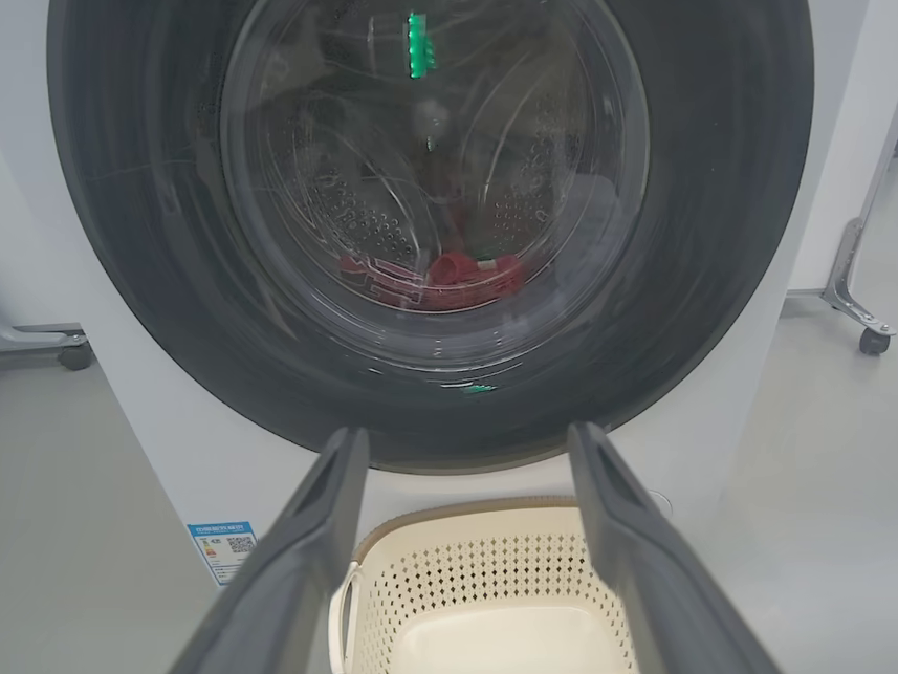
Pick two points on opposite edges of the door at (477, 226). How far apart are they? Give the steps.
Real span: about 45.0 cm
Edges: (83, 226), (785, 226)
Span in the image = 785 - 83 = 702 px
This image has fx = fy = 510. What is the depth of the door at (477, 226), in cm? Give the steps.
Depth = focal length * real span / span in the image = 510 * 45.0 / 702 = 32.7 cm
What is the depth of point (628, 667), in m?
0.491
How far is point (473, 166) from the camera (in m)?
0.397
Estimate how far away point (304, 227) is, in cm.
40.1
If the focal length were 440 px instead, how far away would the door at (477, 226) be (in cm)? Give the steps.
Depth = focal length * real span / span in the image = 440 * 45.0 / 702 = 28.2 cm
